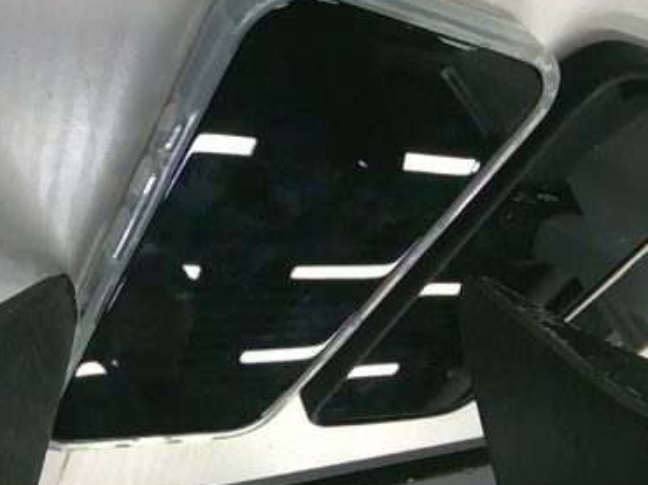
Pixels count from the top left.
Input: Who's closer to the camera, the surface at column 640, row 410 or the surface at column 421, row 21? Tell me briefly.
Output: It looks like the surface at column 640, row 410 is nearer.
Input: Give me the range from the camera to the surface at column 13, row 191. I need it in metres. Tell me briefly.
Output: Looks like 0.124 m.
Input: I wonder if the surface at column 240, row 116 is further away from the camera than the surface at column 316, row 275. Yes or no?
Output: No
